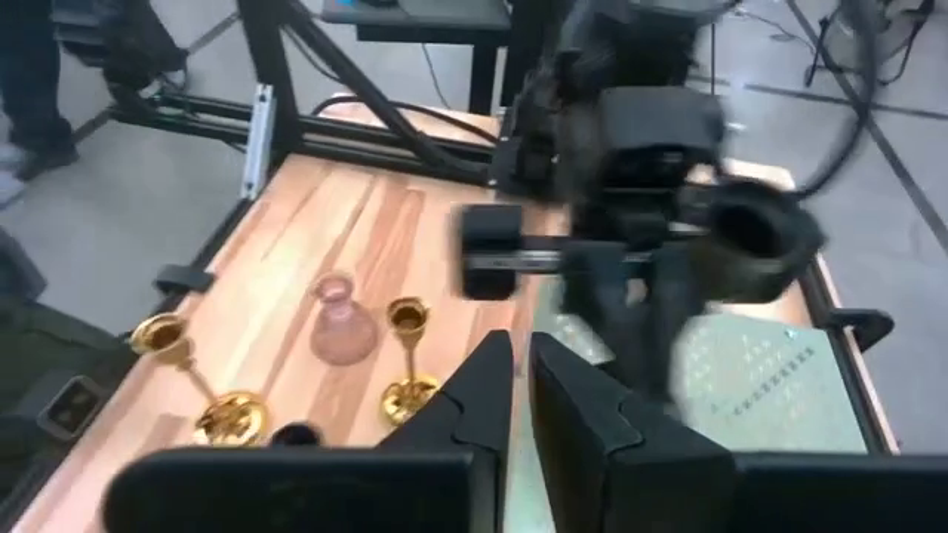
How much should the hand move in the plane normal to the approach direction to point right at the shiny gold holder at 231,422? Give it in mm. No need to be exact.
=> left: 232, then down: 227
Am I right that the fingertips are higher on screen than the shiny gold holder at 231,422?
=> yes
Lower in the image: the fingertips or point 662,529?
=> point 662,529
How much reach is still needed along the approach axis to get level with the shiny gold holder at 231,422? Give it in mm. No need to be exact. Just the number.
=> 262
